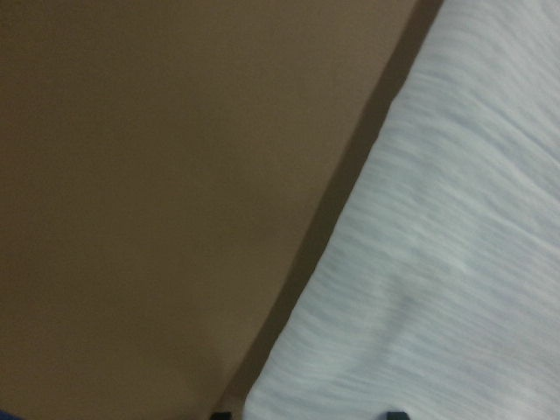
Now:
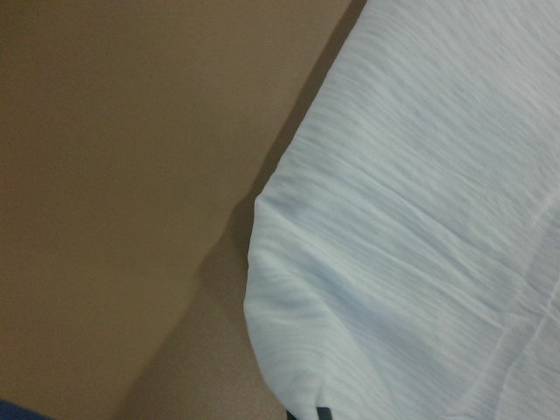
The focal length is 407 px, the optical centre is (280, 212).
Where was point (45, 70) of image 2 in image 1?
out of view
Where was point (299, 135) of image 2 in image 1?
[412, 73]
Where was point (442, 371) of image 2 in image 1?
out of view
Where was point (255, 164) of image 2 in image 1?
[352, 117]
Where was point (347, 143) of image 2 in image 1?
[478, 82]
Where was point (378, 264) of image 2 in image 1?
[515, 248]
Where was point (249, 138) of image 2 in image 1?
[343, 82]
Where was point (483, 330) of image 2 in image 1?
out of view
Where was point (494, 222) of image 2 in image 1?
out of view
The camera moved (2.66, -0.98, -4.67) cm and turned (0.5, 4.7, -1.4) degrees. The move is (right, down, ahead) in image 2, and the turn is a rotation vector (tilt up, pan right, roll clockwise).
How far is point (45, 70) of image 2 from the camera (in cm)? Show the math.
Match in image 1: out of view, so can't triangulate
Depth by eye ≈ 17.4 cm
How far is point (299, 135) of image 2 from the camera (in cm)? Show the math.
Match in image 1: (412, 73)
Lens distortion: small
Without the rotation = (412, 73) rotated by (-0.5, -4.7, 1.4) degrees = (379, 83)
Disparity in x = 379 − 299 = 80 px
Pixels from centre = 379 − 280 = 99 px
Depth = (focal length × move right − pixels from centre × move ahead) ÷ disparity = (407 × 2.66 − 99 × (-4.67)) ÷ 80 = (1082.62 − (-462.33)) ÷ 80 = 1544.95 ÷ 80 = 19.3 cm
